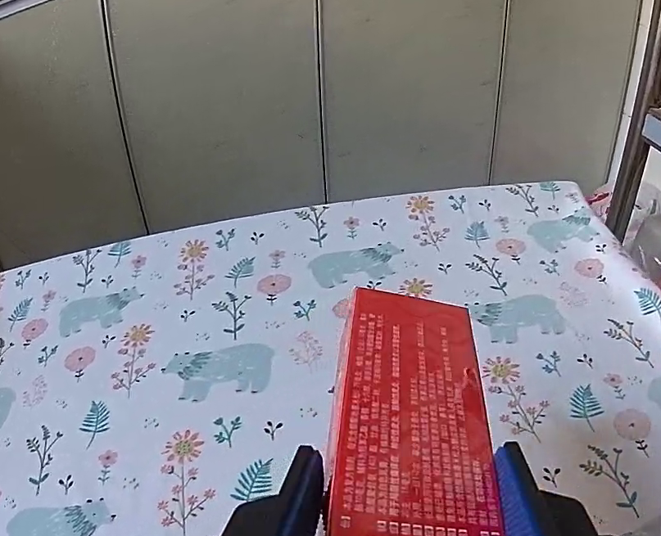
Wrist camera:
whats closer to the camera the point at (313, 231) or the point at (202, 167)
Return JSON.

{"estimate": "point at (313, 231)"}

what is distance of the point at (571, 105) to the camera
Use m. Roughly is fine. Return JSON.

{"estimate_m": 1.08}

How far off is the point at (571, 105) from the point at (152, 57)? Use m. Roughly is fine. Return JSON.

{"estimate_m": 0.93}

Distance, the point at (294, 177) to the point at (393, 194)? Use m. Roughly is fine. Return JSON.

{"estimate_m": 0.23}

Need the closer of the point at (636, 391) and the point at (152, 57) to the camera. Return JSON.

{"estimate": "point at (636, 391)"}

How far does the camera sit from the point at (393, 194)? Use m. Roughly is fine. Return JSON.

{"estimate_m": 1.14}

camera to the point at (294, 177) distance pls
Use m. Roughly is fine. Return JSON.

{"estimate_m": 1.06}

The point at (313, 231) and the point at (636, 391): distance? Use m. Roughly is fine. Return JSON.

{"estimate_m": 0.25}

